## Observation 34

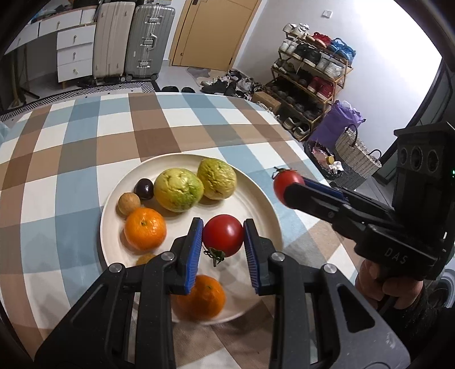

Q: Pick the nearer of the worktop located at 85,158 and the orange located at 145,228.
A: The orange.
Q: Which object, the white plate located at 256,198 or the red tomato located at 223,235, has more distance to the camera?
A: The white plate.
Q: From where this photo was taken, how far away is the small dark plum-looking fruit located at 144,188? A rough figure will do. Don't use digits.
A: Twenty centimetres.
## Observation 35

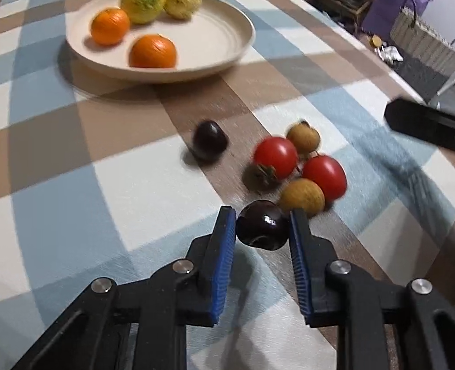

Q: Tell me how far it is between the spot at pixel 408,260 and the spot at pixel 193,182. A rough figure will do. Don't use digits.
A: Nineteen centimetres.
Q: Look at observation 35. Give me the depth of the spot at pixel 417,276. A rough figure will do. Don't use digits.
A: Nineteen centimetres.
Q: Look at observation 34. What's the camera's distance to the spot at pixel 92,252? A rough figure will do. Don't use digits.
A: Fifteen centimetres.
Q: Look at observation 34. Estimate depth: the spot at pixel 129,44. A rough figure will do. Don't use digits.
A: One hundred eleven centimetres.
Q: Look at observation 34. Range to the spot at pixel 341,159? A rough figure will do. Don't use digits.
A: One hundred one centimetres.
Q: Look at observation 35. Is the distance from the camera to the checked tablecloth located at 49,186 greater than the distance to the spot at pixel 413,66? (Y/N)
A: N.
